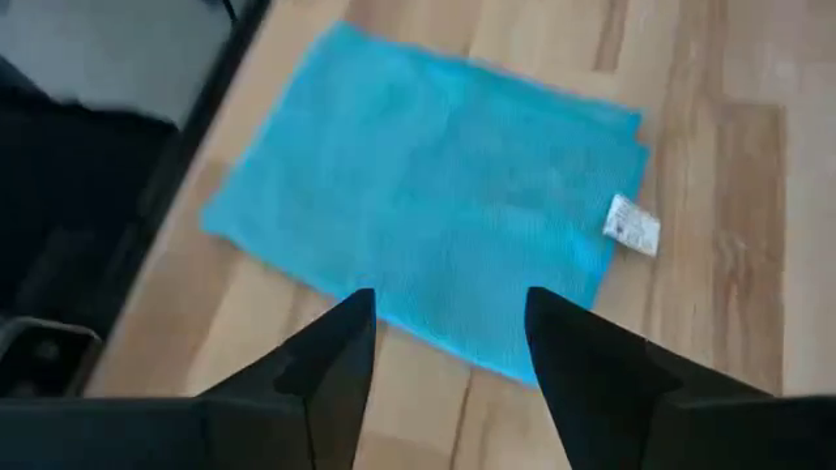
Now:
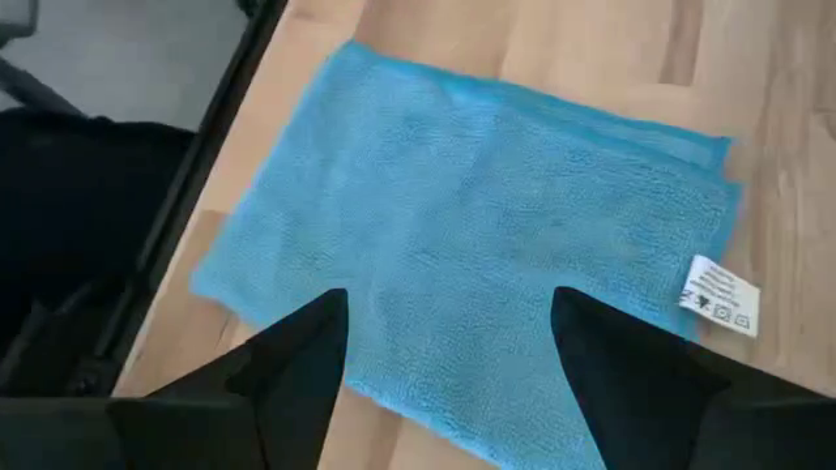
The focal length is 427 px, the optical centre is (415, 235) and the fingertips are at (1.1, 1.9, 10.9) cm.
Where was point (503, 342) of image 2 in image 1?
[471, 263]
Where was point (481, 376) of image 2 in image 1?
[452, 289]
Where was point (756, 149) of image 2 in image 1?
[661, 122]
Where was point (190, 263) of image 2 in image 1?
[196, 205]
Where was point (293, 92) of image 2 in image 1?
[288, 63]
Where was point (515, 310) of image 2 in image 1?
[480, 238]
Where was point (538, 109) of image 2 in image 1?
[499, 85]
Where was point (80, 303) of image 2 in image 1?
[84, 247]
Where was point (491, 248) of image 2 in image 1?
[460, 191]
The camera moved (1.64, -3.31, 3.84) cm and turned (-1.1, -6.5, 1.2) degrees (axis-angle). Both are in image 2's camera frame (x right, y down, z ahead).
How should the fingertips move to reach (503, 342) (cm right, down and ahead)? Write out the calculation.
Same point in image 1: (471, 263)
Lens distortion: small
With the camera's turn undone = (471, 263) rotated by (1.1, 6.5, -1.2) degrees = (522, 254)
Disparity in y = 254 - 342 = -88 px
Pixels from centre = 254 - 235 = 19 px
Depth = (focal length × move down - pixels from centre × move ahead) / disparity = (427 × (-3.31) - 19 × 3.84) / (-88) = (-1413.37 - 72.96) / (-88) = -1486.33 / (-88) = 16.9 cm
Right of the camera = (x - centre x) × depth / focal length = (503 - 415) × 16.9 / 427 = 3.5 cm
Down from the camera = (y - centre y) × depth / focal length = (342 - 235) × 16.9 / 427 = 4.2 cm
From the fingertips = (right, down, depth) - fingertips = (3.5, 4.2, 16.9) - (1.1, 1.9, 10.9) = (2.4, 2.3, 6.0) cm
Between the fingers? no
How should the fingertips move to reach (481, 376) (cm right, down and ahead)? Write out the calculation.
Same point in image 1: (452, 289)
Lens distortion: small
With the camera's turn undone = (452, 289) rotated by (1.1, 6.5, -1.2) degrees = (502, 280)
Disparity in y = 280 - 376 = -96 px
Pixels from centre = 280 - 235 = 45 px
Depth = (focal length × move down - pixels from centre × move ahead) / disparity = (427 × (-3.31) - 45 × 3.84) / (-96) = (-1413.37 - 172.8) / (-96) = -1586.17 / (-96) = 16.5 cm
Right of the camera = (x - centre x) × depth / focal length = (481 - 415) × 16.5 / 427 = 2.6 cm
Down from the camera = (y - centre y) × depth / focal length = (376 - 235) × 16.5 / 427 = 5.4 cm
From the fingertips = (right, down, depth) - fingertips = (2.6, 5.4, 16.5) - (1.1, 1.9, 10.9) = (1.5, 3.5, 5.6) cm
Between the fingers? no
